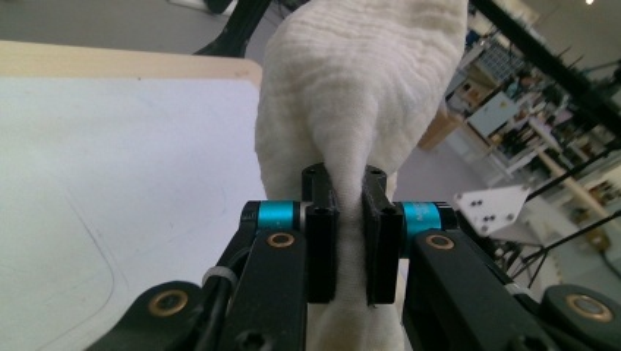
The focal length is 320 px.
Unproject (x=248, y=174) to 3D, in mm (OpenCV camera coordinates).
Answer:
(-77, -1, 392)

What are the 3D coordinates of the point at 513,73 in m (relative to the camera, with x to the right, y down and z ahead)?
(2.604, -1.311, 4.053)

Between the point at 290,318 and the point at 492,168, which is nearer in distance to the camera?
the point at 290,318

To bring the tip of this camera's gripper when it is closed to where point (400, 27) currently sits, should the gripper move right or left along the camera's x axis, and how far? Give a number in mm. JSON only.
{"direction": "right", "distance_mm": 22}

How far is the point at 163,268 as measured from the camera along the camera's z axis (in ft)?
0.85

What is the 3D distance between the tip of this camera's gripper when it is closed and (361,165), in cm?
2.2

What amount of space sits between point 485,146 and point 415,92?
503.0 cm

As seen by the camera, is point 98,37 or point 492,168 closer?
point 98,37

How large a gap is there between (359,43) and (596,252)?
4.43 meters

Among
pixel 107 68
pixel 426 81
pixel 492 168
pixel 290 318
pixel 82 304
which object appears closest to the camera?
pixel 290 318

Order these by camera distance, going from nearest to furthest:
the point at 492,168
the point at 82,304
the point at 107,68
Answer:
the point at 82,304 → the point at 107,68 → the point at 492,168

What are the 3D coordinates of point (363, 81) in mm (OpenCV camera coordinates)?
(16, -29, 98)

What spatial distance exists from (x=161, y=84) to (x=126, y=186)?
6.69 inches

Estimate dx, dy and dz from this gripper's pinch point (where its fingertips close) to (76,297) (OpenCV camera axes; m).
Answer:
(-0.168, 0.075, 0.100)

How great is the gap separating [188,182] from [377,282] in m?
0.29

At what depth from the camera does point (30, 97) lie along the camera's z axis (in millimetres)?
283

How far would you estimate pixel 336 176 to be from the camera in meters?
0.10

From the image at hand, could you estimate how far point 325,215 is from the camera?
7.7 cm

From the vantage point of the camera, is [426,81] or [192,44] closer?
[426,81]

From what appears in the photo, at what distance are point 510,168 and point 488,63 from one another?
148.1 cm

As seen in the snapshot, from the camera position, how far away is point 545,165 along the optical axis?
13.686ft

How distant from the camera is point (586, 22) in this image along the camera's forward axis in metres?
3.71

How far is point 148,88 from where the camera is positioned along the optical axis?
0.38 m

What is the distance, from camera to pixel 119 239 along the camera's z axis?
253mm

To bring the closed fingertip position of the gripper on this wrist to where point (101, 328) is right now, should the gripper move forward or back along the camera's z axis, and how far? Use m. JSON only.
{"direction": "forward", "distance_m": 0.097}

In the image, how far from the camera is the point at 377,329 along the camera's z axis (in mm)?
85

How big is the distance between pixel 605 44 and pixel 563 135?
3.617 feet
